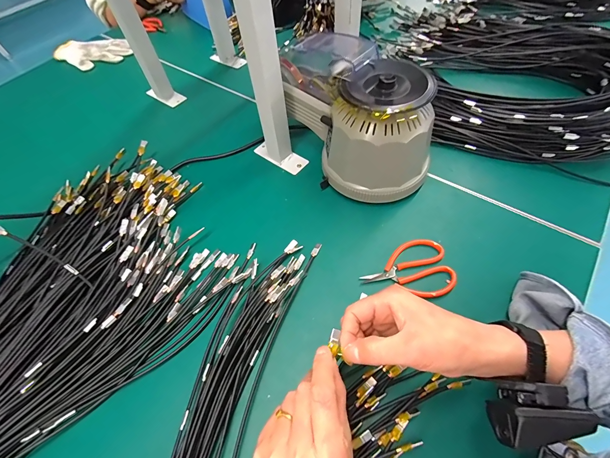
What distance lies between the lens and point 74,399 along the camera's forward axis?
0.322 meters

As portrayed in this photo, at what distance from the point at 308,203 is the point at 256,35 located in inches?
8.86

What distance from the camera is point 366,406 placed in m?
0.292

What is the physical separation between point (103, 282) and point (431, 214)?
18.07 inches

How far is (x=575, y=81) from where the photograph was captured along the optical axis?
0.550 metres

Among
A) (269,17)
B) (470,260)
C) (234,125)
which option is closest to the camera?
(269,17)

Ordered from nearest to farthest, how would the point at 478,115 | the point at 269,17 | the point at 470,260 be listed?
1. the point at 269,17
2. the point at 470,260
3. the point at 478,115

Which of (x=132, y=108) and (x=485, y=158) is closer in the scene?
(x=485, y=158)

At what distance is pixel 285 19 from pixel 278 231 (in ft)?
2.374

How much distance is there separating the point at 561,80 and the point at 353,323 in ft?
2.181

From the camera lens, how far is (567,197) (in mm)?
439

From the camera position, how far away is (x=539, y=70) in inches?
23.19

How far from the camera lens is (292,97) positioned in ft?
1.466

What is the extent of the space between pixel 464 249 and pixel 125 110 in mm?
731

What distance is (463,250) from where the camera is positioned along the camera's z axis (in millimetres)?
394

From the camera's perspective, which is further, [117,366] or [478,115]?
[478,115]

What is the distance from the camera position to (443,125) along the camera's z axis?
19.40 inches

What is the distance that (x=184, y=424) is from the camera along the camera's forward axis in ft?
0.954

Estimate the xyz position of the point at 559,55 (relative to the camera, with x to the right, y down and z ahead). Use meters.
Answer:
(0.485, -0.330, 0.557)

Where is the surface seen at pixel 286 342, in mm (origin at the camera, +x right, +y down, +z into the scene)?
(-22, 133, 344)

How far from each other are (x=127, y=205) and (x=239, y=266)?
0.199 meters

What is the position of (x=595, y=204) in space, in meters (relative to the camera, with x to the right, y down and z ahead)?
(0.422, -0.035, 0.426)

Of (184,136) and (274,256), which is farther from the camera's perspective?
(184,136)
